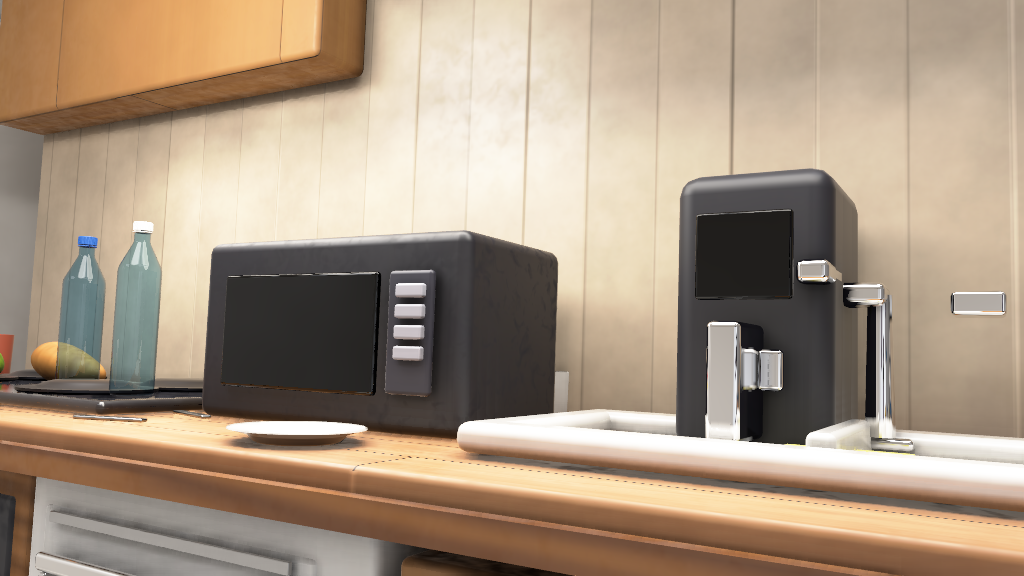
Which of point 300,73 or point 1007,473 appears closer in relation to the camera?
point 1007,473

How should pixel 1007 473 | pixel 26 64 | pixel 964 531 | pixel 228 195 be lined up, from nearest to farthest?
pixel 964 531
pixel 1007 473
pixel 228 195
pixel 26 64

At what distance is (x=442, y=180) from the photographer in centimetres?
164.0

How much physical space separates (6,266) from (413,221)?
201.0 centimetres

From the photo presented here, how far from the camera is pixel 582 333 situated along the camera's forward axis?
145.4cm

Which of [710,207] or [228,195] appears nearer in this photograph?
[710,207]

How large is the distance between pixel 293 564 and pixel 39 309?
1.785 m

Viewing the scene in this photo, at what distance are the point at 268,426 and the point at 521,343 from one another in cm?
39.7

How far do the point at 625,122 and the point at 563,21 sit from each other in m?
0.243

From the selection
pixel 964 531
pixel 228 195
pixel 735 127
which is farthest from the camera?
pixel 228 195

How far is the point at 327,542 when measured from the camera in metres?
0.905

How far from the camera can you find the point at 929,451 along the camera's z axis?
3.326 ft

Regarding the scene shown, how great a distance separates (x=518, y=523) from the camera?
0.742 meters

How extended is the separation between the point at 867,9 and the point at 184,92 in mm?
1476

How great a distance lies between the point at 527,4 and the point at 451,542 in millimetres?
1120

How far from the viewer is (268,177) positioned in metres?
1.893

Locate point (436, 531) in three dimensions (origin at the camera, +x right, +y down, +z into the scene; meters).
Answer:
(-0.072, 0.233, 0.786)

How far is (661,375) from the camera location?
1.374 metres

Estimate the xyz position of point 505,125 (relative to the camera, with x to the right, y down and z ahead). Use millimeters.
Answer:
(-12, -311, 1575)

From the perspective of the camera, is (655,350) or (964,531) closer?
(964,531)

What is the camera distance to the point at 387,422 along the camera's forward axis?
1205 mm

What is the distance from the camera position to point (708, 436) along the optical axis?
3.063 ft

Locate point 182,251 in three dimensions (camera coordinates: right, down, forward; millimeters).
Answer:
(-811, -90, 2024)
